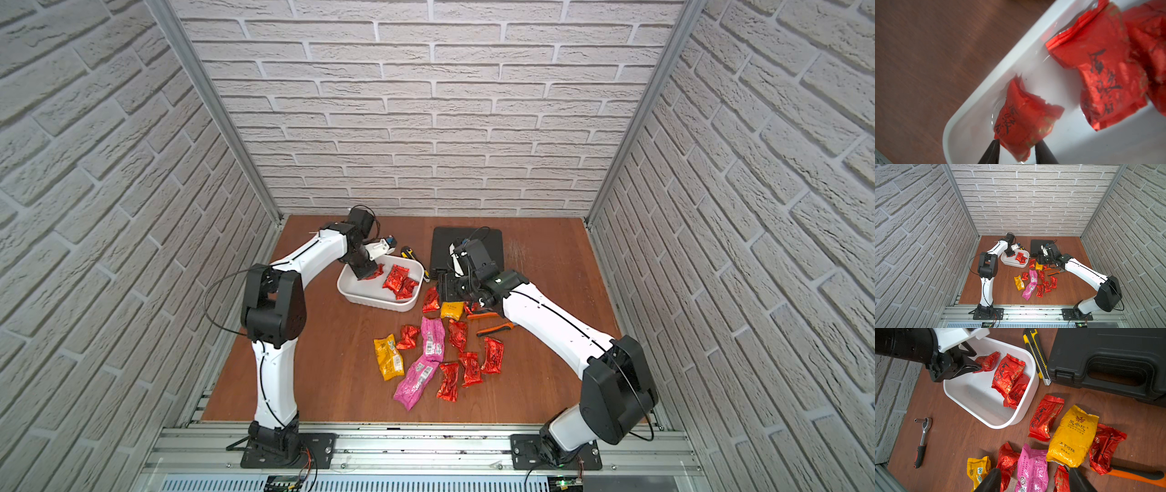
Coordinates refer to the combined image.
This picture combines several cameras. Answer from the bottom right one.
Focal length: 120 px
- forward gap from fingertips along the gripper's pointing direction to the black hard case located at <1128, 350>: 5.1 inches.
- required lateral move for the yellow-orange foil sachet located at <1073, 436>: Right.
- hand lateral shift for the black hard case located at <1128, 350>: Right: 5.3 inches.
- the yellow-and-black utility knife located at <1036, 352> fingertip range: 10.4 inches.
